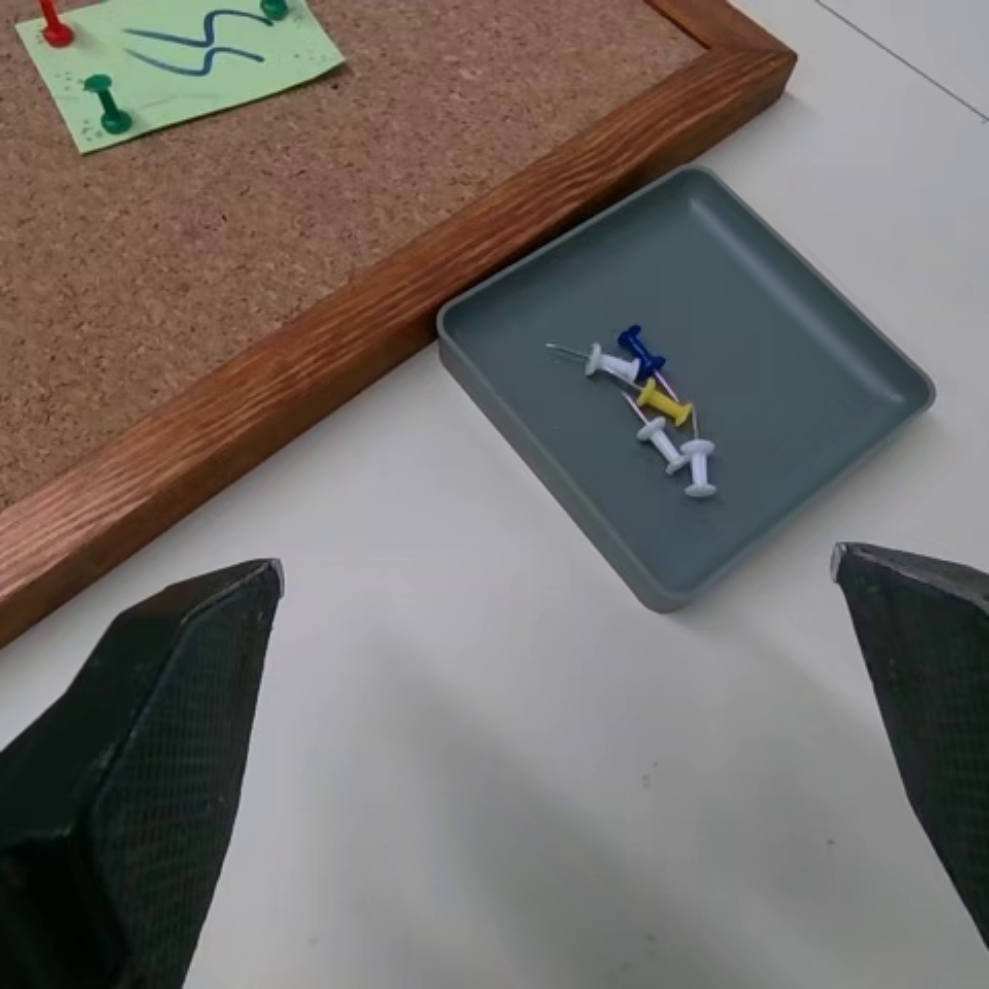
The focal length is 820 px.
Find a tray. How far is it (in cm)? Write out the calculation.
Position in the image: (804, 340)
Endpoints: (568, 231), (799, 506)
Apparent size = sqrt((799 - 568)^2 + (506 - 231)^2) = 359 px
Real size: about 9.0 cm
Distance = focal length * real size / apparent size = 820 * 9.0 / 359 = 20.6 cm
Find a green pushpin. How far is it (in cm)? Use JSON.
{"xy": [106, 97], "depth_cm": 20.7}
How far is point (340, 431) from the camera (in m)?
0.196
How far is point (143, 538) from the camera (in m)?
0.179
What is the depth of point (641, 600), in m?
0.186
